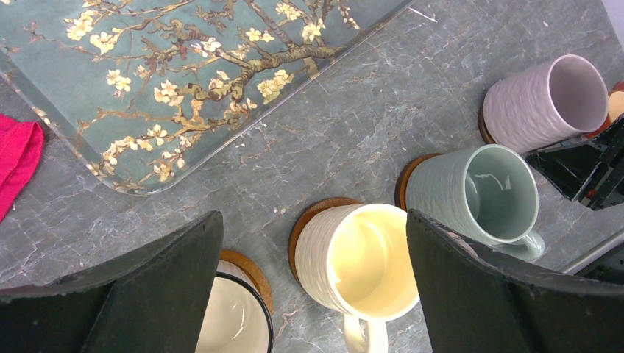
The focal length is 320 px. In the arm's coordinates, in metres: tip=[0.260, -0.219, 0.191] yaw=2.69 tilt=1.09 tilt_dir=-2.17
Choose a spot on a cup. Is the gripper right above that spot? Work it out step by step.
Cup: pixel (462, 196)
Where the gripper would land: (266, 228)
Error right in the picture ≈ 0.158 m
Error up in the picture ≈ 0.024 m
Picture right, in the arm's axes = (cos(yaw), sin(yaw)) = (cos(2.69), sin(2.69)) = (-0.900, 0.436)
Picture up, in the arm's axes = (-sin(yaw), cos(yaw)) = (-0.436, -0.900)
Move = error right × picture right + error up × picture up = 0.158 × (-0.900, 0.436) + 0.024 × (-0.436, -0.900) = (-0.153, 0.047) m
Target = tip + move = (0.260, -0.219) + (-0.153, 0.047) = (0.107, -0.172) m
Distance to move = √((-0.153)² + 0.047²) = 0.160 m
Lined up (within 0.02 m)? 0.160 ≥ 0.02, so no
